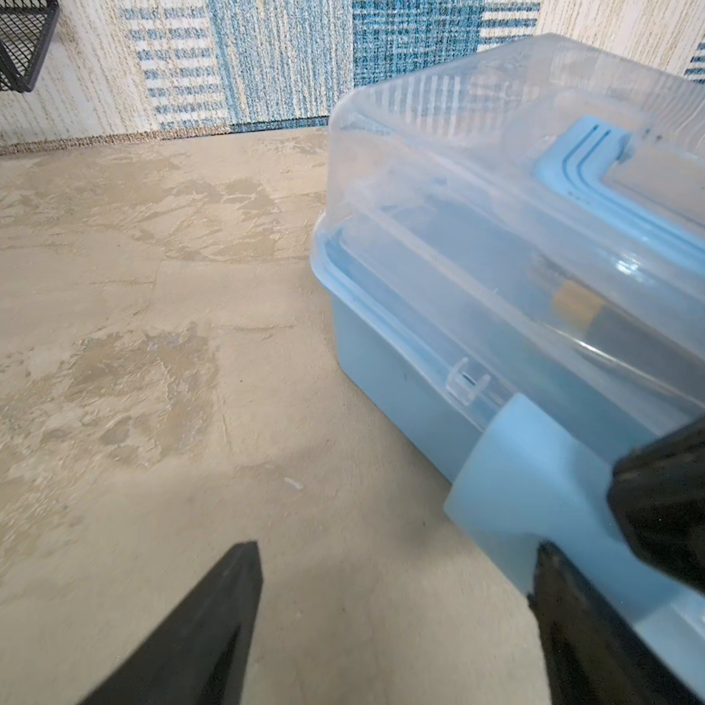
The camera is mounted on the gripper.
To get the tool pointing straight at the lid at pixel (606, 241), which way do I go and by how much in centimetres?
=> right: 5.0 and up: 6.6
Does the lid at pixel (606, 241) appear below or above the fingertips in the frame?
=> above
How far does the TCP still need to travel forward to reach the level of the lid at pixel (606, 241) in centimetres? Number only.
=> 2.9
